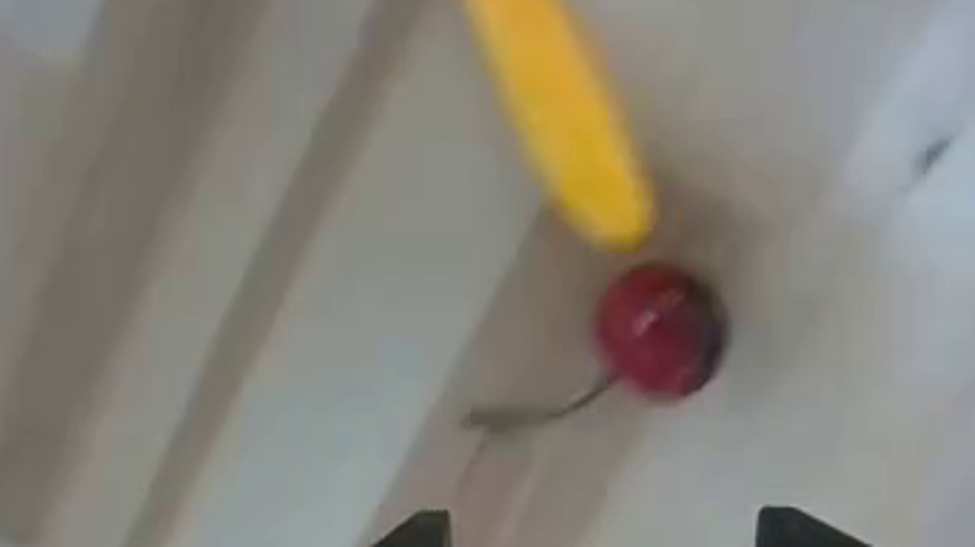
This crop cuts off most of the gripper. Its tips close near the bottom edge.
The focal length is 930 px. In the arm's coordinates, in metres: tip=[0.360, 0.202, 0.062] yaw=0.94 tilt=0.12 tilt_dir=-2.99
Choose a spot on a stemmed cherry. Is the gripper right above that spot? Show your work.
Stemmed cherry: pixel (659, 331)
Where the gripper would land: (607, 381)
Offset right in the image ≈ 0.008 m
Offset up in the image ≈ 0.014 m
Image right, in the arm's axes = (cos(yaw), sin(yaw)) = (cos(0.94), sin(0.94)) = (0.590, 0.808)
Image up, in the arm's axes = (-sin(yaw), cos(yaw)) = (-0.808, 0.590)
Move = offset right * image right + offset up * image up = 0.008 * (0.590, 0.808) + 0.014 * (-0.808, 0.590) = (-0.007, 0.015) m
Goal = tip + move = (0.360, 0.202) + (-0.007, 0.015) = (0.353, 0.217) m
Length of the move = sqrt((-0.007)^2 + 0.015^2) = 0.017 m
Lined up (within 0.02 m)? 0.017 < 0.02, so yes
